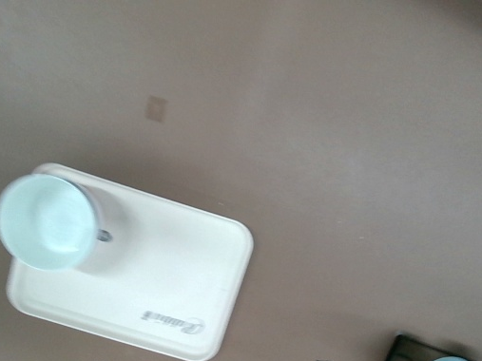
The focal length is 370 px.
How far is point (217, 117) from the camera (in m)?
0.476
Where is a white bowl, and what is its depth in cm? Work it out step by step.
Location: (45, 221)
Edge pixels: (25, 263), (67, 181)
Size in the image = √((67 - 25)² + (263 - 181)²) = 92 px
True size ≈ 11.7 cm
Depth = focal length × true size / size in the image = 370 × 11.7 / 92 = 47.1 cm
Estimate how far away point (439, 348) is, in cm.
54.7
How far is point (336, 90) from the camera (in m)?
0.470
